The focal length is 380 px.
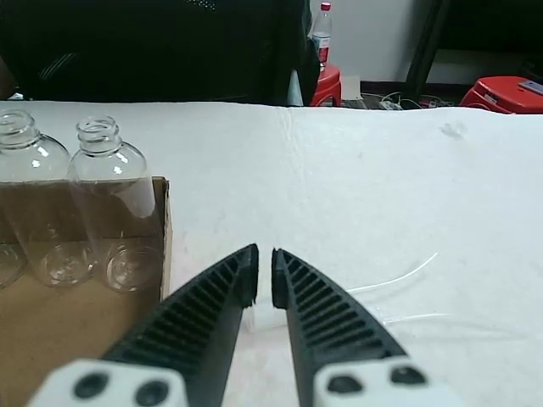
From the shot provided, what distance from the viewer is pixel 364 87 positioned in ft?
6.85

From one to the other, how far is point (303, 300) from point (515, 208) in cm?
32.7

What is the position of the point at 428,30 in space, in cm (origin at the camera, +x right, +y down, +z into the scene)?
(70.9, -83.1, 184.5)

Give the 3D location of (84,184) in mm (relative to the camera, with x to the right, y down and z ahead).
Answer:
(-102, -10, 199)

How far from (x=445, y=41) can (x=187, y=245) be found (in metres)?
1.98

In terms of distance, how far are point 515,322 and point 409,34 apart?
77.87 inches

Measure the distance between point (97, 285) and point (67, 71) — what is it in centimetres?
42.5

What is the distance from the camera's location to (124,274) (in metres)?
0.26

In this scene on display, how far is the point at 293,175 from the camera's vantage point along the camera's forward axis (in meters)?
0.36

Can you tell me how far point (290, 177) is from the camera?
36.3 centimetres

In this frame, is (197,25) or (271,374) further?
(197,25)

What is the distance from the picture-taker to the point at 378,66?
202.7 centimetres

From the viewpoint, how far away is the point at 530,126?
0.48 m

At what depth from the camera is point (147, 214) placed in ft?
0.75

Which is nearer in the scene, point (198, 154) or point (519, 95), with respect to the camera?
point (198, 154)

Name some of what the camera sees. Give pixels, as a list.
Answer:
- box wall [164, 229]

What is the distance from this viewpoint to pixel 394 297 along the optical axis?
10.42 inches
